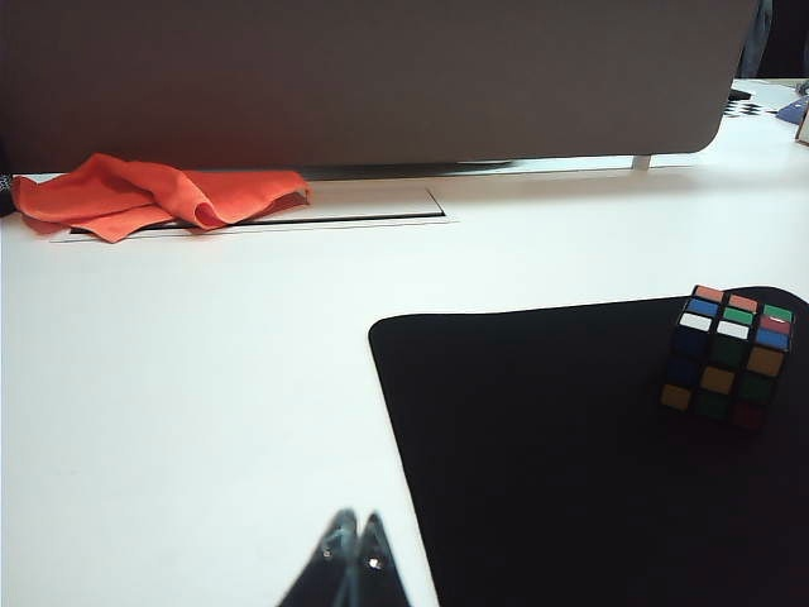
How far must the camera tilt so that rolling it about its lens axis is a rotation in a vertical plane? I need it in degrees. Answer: 30
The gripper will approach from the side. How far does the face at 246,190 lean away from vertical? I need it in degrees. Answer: 82
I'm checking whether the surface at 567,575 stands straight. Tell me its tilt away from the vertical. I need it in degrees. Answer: 90
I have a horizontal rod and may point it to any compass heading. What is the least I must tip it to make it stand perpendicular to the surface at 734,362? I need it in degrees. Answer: 4
